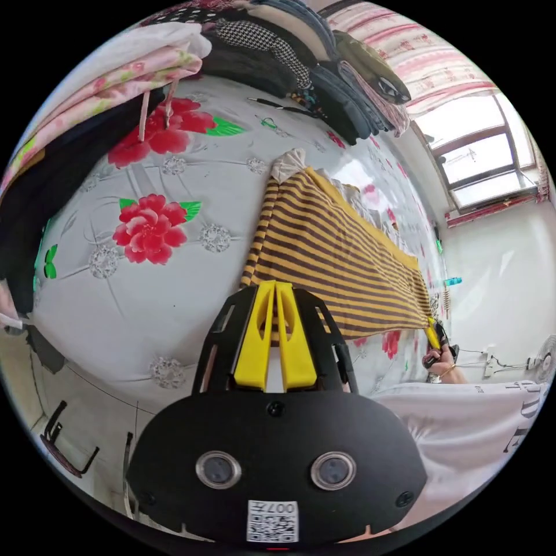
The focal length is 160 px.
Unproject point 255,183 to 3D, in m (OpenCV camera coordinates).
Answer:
(-0.044, -0.173, 0.253)

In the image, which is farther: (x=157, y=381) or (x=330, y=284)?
(x=330, y=284)

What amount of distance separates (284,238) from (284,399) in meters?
0.221

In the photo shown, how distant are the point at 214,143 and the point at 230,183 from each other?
4.16 inches

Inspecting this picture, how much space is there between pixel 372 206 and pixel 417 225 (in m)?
0.957

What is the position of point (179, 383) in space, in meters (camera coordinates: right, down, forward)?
(-0.119, 0.119, 0.148)

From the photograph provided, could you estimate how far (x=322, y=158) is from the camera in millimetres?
389

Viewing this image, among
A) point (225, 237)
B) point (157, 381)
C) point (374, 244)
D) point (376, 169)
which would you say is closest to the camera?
point (157, 381)

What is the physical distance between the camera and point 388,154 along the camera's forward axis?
3.578ft

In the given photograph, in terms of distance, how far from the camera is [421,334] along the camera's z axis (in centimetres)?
64.0

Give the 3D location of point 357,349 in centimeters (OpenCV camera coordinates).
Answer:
(17.0, 14.8, 32.0)

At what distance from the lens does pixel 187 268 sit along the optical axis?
7.11 inches

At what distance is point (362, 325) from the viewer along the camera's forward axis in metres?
0.287

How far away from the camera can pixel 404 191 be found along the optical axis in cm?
99.1

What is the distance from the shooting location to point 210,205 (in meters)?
0.208

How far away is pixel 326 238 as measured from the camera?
0.277 m

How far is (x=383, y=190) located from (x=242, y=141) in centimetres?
73.3

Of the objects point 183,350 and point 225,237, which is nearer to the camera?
point 183,350

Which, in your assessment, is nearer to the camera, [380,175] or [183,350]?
[183,350]

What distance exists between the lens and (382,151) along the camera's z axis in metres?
0.966

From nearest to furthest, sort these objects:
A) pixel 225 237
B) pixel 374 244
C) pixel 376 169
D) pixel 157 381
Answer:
pixel 157 381 < pixel 225 237 < pixel 374 244 < pixel 376 169

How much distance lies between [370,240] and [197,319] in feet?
1.376

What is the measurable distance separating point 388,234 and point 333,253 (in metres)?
0.363
